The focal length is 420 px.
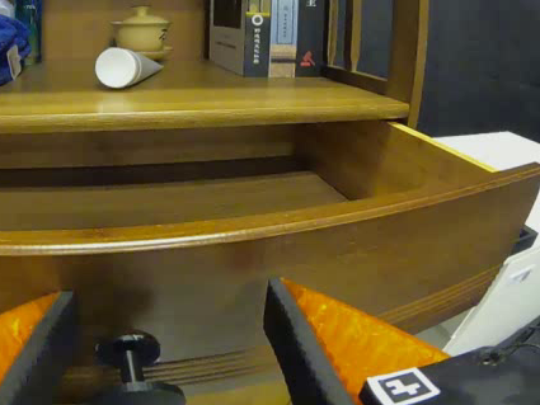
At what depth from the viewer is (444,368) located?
0.089 metres

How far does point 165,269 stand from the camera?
14.9cm

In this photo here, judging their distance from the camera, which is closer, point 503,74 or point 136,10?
point 136,10

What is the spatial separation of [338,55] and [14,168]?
0.445 meters

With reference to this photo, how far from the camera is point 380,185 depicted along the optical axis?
405 mm

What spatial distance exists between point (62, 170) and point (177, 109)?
0.267 m

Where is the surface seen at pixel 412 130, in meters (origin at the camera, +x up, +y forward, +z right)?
(0.067, 0.355, 0.130)

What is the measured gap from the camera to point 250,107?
31.7 cm

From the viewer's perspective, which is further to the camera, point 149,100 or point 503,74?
point 503,74

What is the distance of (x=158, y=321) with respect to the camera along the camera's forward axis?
0.161 metres

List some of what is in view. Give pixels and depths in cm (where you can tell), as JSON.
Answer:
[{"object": "small round black knob", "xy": [128, 351]}, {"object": "wide brown wooden drawer", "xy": [102, 263], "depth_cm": 13.7}]

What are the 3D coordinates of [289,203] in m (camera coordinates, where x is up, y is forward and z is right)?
(-0.002, 0.460, 0.021)

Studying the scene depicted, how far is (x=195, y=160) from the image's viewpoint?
0.560 m

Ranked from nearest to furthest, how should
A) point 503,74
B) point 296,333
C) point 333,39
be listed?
point 296,333 → point 333,39 → point 503,74

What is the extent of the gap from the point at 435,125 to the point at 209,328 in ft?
4.240

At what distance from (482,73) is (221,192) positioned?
1.193m

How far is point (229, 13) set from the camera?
456 millimetres

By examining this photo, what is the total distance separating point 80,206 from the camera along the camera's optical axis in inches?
16.01
